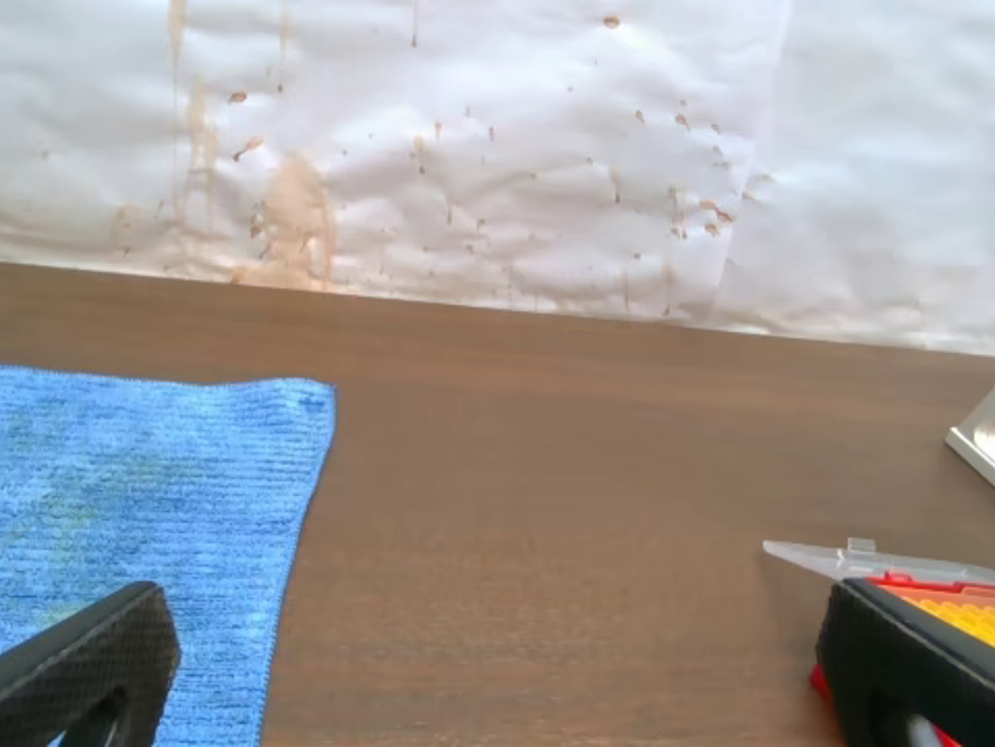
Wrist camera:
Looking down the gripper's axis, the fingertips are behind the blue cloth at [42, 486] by 7.8 in.
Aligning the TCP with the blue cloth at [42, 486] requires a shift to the left.
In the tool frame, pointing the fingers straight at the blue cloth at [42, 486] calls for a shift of 9.5 in to the left and 5.2 in down.
